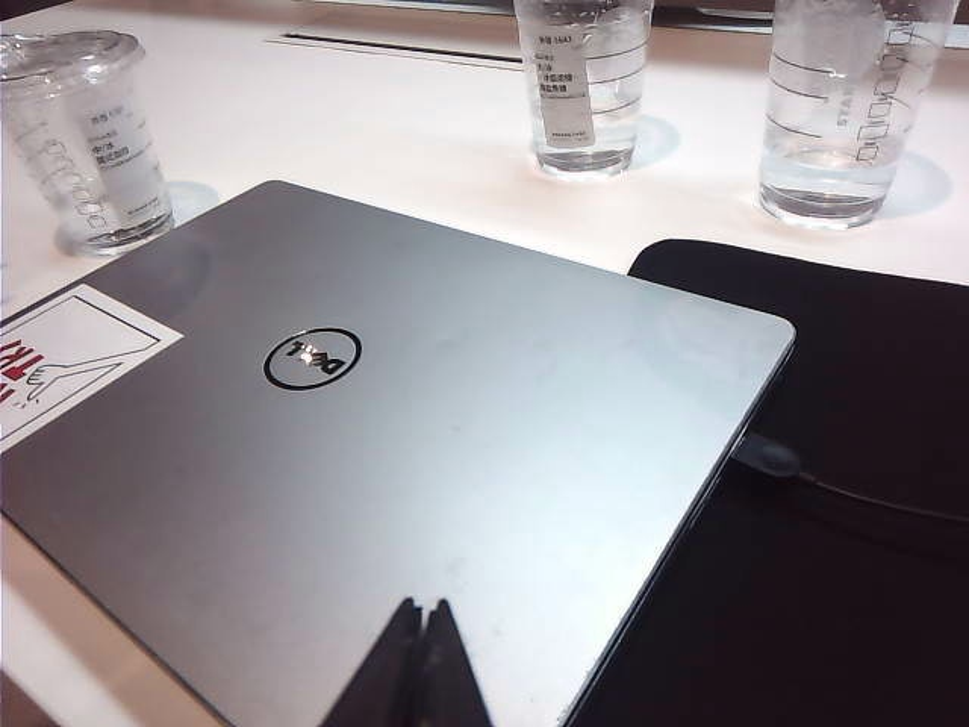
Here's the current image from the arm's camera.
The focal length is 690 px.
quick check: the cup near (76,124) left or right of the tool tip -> Left
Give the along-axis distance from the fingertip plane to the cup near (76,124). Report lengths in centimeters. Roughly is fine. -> ~30 cm
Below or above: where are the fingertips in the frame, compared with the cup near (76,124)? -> Below
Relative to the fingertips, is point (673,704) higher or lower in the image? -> Lower
